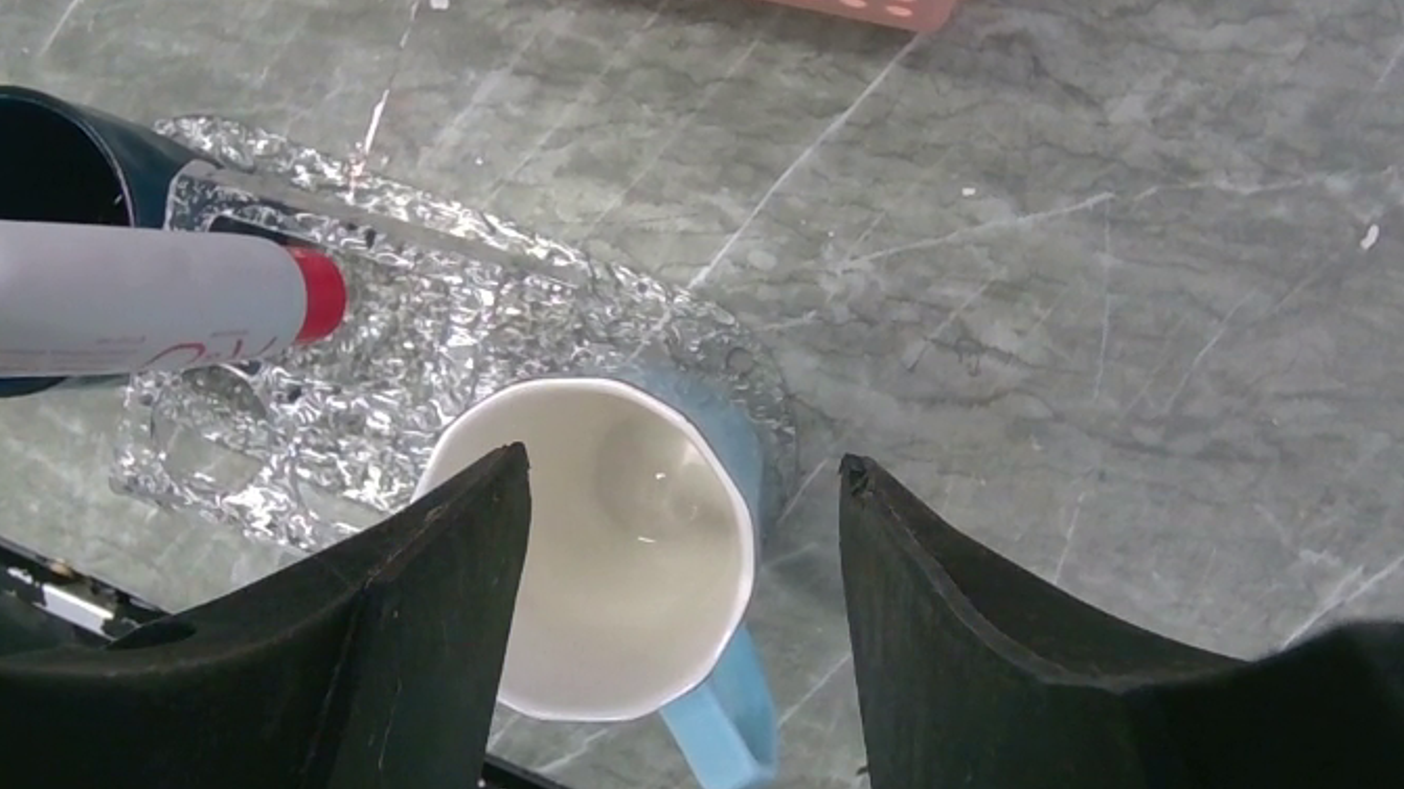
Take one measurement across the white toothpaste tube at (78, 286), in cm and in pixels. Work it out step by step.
Physical size: about 3.0 cm
Endpoints: (78, 224), (78, 375)
Size in the image = 375 - 224 = 151 px
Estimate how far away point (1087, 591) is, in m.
0.308
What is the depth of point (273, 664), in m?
0.065
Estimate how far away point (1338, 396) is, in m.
0.296
